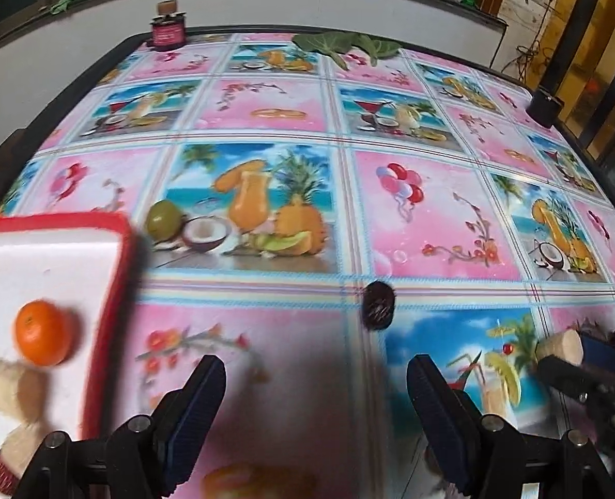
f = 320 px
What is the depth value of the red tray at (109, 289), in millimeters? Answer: Its depth is about 138 millimeters.
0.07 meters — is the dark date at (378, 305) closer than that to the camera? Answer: Nope
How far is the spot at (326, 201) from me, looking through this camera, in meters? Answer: Approximately 0.228 meters.
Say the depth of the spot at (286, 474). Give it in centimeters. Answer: Roughly 12.1 centimeters.
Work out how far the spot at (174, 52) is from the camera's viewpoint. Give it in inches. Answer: That's 16.4 inches.
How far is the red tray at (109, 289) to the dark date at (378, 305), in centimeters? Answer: My estimate is 14.1 centimeters.
